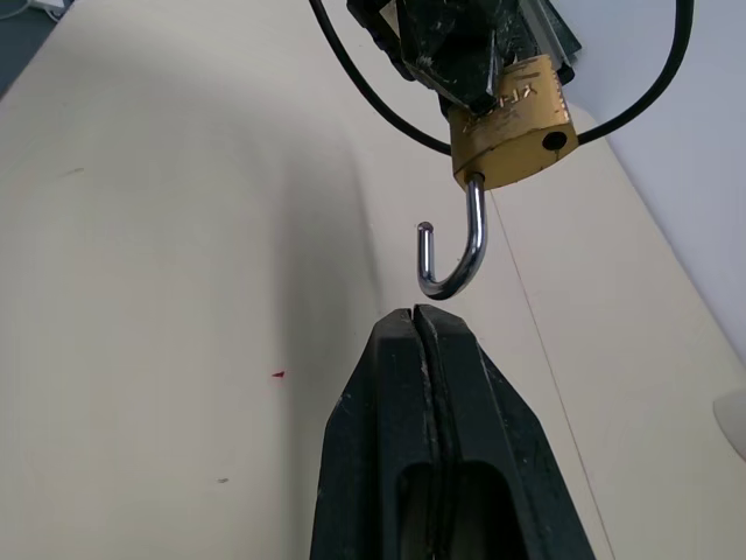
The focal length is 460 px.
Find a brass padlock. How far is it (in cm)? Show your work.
Position in the image: (506, 145)
Edges: (451, 144), (566, 105)
Apparent size = √((566 - 451)² + (144 - 105)²) = 121 px
Real size ≈ 2.9 cm
Depth = focal length × real size / apparent size = 460 × 2.9 / 121 = 11.0 cm
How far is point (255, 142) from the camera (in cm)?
32.7
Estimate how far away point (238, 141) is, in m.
0.318
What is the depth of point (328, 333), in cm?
26.6
